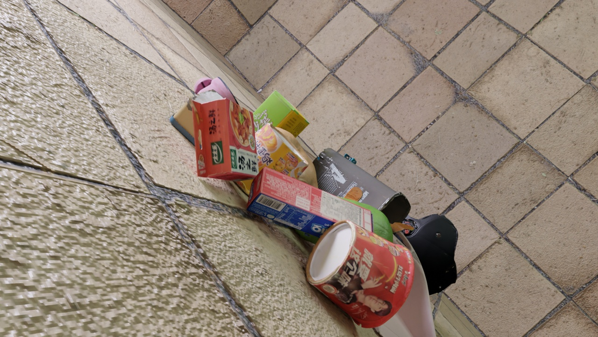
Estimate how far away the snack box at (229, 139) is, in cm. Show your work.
Edges: (224, 98), (224, 180)
Real size ≈ 12.4 cm
Apparent size = 180 - 98 = 82 px
Focal length ≈ 430 px
Depth = focal length × real size / apparent size = 430 × 12.4 / 82 = 65.0 cm
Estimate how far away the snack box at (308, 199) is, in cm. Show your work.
Edges: (251, 184), (372, 231)
Real size ≈ 20.9 cm
Apparent size = √((372 - 251)² + (231 - 184)²) = 130 px
Depth = focal length × real size / apparent size = 430 × 20.9 / 130 = 69.1 cm
